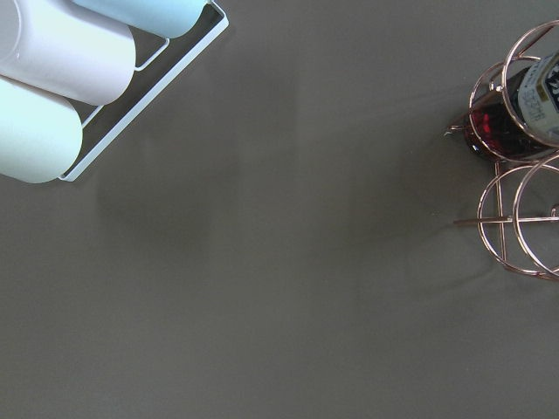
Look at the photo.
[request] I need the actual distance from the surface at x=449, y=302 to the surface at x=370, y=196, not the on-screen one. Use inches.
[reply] 4.8
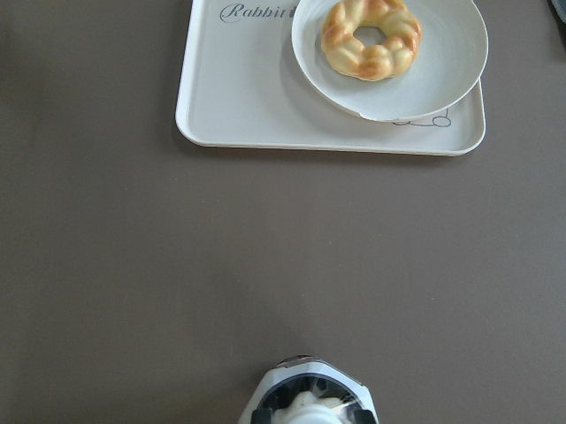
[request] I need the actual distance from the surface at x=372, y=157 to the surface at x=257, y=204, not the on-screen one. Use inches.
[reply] 4.8
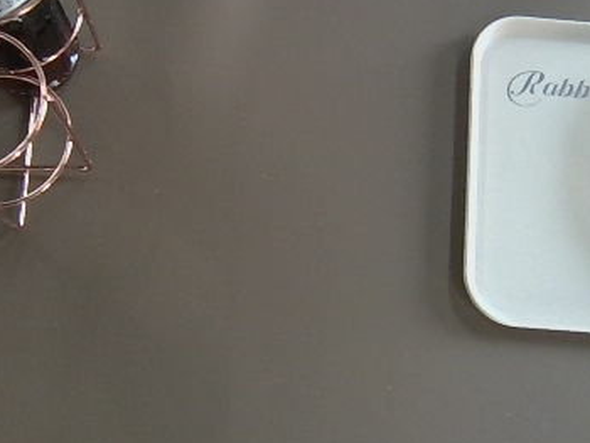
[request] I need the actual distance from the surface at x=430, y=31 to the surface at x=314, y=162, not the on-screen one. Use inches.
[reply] 5.2
